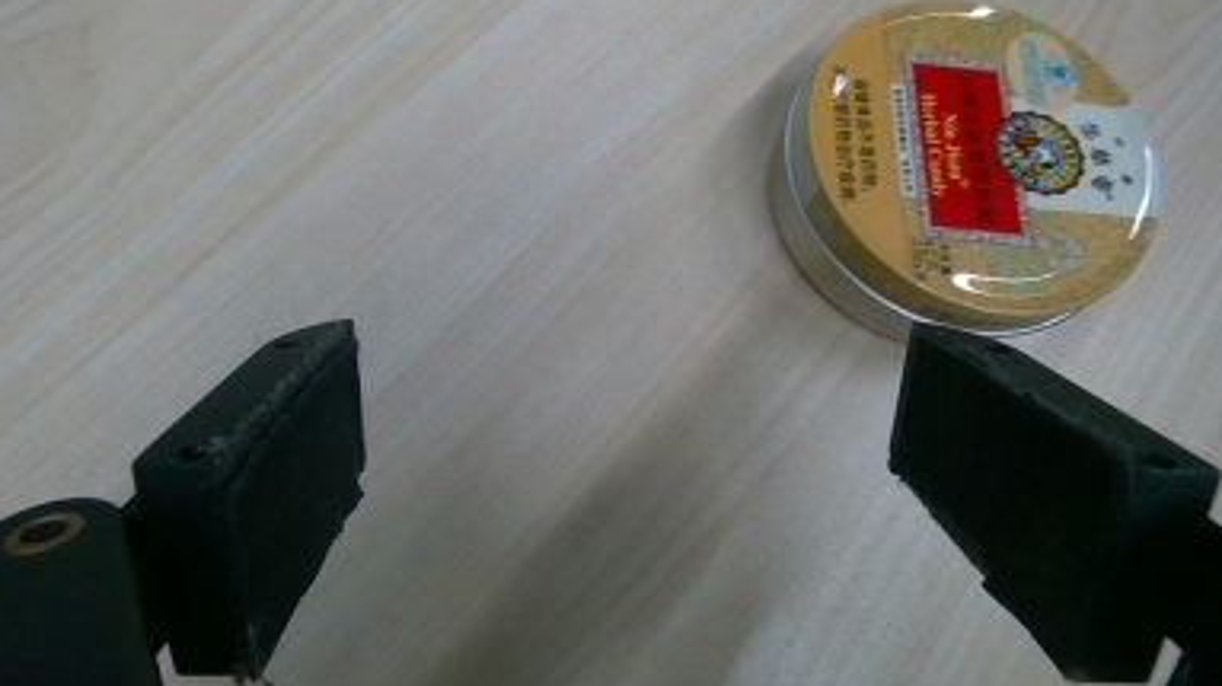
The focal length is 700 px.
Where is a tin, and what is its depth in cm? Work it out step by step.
Location: (968, 164)
Edge pixels: (779, 172), (1152, 162)
Apparent span = √((1152 − 779)² + (172 − 162)²) = 373 px
Physical span ≈ 7.2 cm
Distance = focal length × physical span / apparent span = 700 × 7.2 / 373 = 13.5 cm
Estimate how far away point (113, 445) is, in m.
0.13
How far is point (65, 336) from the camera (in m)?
0.13
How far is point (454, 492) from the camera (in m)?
0.13
